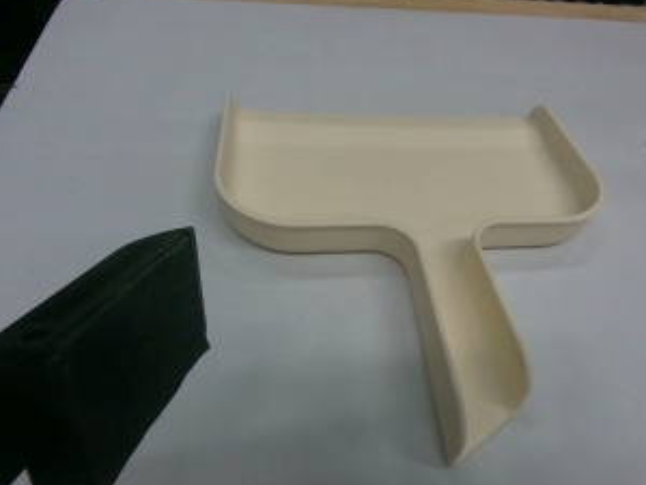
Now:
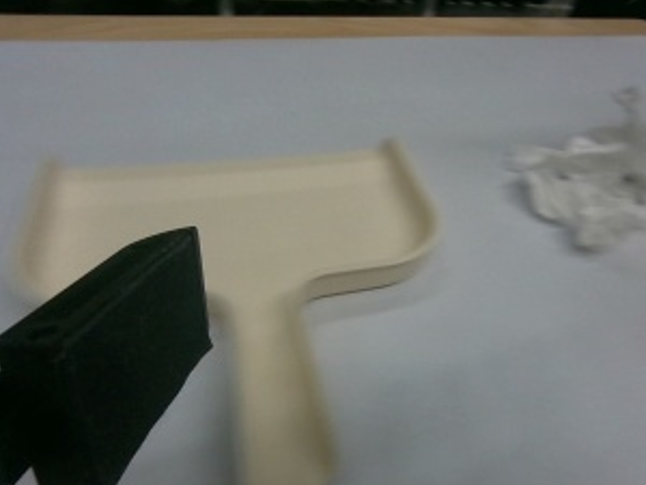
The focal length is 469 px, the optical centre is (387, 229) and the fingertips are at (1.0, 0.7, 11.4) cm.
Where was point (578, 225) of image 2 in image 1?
out of view
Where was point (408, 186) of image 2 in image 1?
[565, 153]
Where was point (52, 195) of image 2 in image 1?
[235, 129]
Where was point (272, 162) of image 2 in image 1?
[428, 120]
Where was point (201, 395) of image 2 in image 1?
[389, 329]
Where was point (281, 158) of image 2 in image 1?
[435, 117]
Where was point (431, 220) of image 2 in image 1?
[594, 187]
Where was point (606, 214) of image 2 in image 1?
out of view
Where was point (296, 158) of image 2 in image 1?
[450, 118]
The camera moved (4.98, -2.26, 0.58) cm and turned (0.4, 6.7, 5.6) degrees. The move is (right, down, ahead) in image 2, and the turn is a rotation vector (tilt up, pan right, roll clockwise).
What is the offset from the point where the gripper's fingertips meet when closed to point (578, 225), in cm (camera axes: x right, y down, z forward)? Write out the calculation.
Match in image 1: out of view, so can't triangulate
Depth by eye ≈ 25.4 cm
Right of the camera = (x - centre x) * depth / focal length = (578 - 387) * 25.4 / 469 = 10.3 cm
Down from the camera = (y - centre y) * depth / focal length = (225 - 229) * 25.4 / 469 = -0.2 cm
Offset = (right, down, depth) - fingertips = (10.3, -0.2, 25.4) - (1.0, 0.7, 11.4) = (9.3, -0.9, 14.0) cm
Would the fingertips close on that exact spot? no
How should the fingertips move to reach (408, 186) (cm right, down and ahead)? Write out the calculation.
Match in image 1: (565, 153)
Lens distortion: small
Without the rotation = (565, 153) rotated by (-0.4, -6.7, -5.6) degrees = (497, 145)
Disparity in x = 497 - 408 = 89 px
Pixels from centre = 497 - 387 = 110 px
Depth = (focal length * move right - pixels from centre * move ahead) / disparity = (469 * 4.98 - 110 * 0.58) / 89 = (2335.62 - 63.8) / 89 = 2271.82 / 89 = 25.5 cm
Right of the camera = (x - centre x) * depth / focal length = (408 - 387) * 25.5 / 469 = 1.1 cm
Down from the camera = (y - centre y) * depth / focal length = (186 - 229) * 25.5 / 469 = -2.3 cm
Offset = (right, down, depth) - fingertips = (1.1, -2.3, 25.5) - (1.0, 0.7, 11.4) = (0.1, -3.0, 14.1) cm
Would the fingertips close on that exact spot? no
